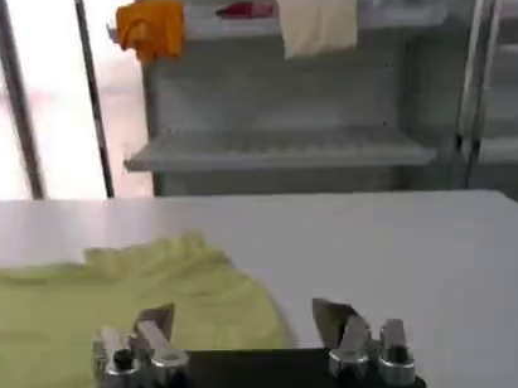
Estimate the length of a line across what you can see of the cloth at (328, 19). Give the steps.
Physical size ≈ 19.7 cm
Endpoints: (279, 26), (356, 16)
Size in the image = √((356 − 279)² + (26 − 16)²) = 78 px
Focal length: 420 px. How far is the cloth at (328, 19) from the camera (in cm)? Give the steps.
Distance = focal length × physical size / size in the image = 420 × 19.7 / 78 = 106.1 cm
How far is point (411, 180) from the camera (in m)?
1.413
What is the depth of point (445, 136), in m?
1.146
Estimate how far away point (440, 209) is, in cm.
60.3
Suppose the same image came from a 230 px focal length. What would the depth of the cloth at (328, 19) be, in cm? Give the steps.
Distance = focal length × physical size / size in the image = 230 × 19.7 / 78 = 58.1 cm
